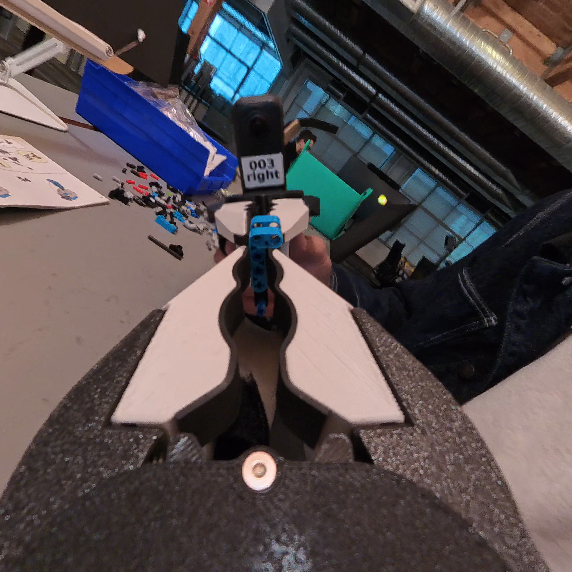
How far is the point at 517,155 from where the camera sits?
442.7cm

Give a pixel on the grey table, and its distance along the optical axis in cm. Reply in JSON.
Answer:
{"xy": [23, 307], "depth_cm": 18.0}

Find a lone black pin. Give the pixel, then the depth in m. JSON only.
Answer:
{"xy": [171, 249], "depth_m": 0.365}

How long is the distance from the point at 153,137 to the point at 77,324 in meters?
0.464

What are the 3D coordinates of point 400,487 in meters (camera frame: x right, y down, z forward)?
(0.019, 0.033, 0.052)

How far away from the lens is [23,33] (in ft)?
9.373

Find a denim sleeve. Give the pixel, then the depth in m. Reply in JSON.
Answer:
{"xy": [484, 288], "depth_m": 0.347}

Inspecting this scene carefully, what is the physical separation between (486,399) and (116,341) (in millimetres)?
320

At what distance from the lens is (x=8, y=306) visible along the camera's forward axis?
17.4cm

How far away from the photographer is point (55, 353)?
173 millimetres

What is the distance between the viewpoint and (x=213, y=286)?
0.103 meters

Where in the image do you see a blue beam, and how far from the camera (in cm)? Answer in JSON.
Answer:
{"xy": [260, 268], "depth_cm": 14.1}

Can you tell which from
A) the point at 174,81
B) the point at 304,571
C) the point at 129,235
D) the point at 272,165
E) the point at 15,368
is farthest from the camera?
the point at 174,81

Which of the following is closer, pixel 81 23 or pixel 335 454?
pixel 335 454

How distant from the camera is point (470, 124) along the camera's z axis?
4478mm

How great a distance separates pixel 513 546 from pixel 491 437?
267 mm

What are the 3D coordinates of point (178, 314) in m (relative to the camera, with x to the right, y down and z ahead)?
(-0.034, 0.008, 0.090)

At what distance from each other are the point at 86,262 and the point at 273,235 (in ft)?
0.676

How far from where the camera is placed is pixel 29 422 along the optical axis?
0.456 feet

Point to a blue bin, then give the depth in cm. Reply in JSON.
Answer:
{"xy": [146, 138], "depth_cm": 53.2}

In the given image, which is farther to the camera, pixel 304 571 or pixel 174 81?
pixel 174 81

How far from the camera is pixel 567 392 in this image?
0.814ft
